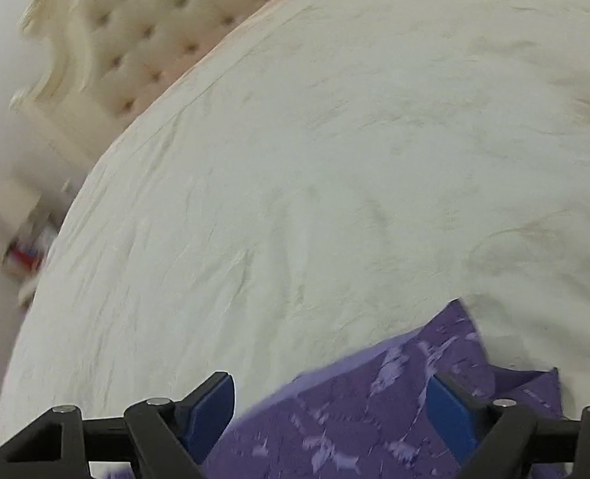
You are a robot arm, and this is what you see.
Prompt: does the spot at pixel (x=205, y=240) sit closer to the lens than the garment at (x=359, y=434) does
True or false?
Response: False

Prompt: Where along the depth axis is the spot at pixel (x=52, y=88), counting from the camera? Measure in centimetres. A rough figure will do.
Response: About 133 cm

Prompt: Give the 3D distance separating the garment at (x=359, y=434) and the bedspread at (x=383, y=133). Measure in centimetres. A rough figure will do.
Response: About 36 cm

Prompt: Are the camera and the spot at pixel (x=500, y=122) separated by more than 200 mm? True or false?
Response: True

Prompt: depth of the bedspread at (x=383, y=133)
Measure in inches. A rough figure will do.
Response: About 20 in

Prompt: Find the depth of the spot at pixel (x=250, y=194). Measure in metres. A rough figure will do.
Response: About 0.61 m

